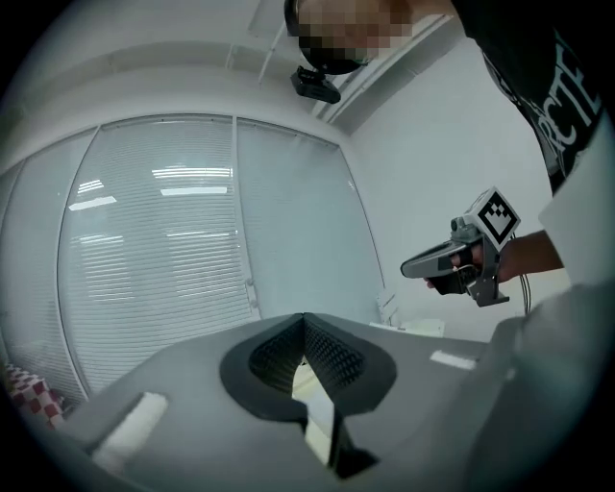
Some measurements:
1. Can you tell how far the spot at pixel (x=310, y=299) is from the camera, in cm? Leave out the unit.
83.4
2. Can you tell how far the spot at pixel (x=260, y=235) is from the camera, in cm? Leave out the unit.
76.0
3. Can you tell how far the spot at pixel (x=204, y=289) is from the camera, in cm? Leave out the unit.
55.6
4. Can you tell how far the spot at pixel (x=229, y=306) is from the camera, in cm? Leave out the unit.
59.9
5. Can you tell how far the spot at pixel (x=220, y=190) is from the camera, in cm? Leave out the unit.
68.2
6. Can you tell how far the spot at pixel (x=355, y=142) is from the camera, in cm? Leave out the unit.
143.2
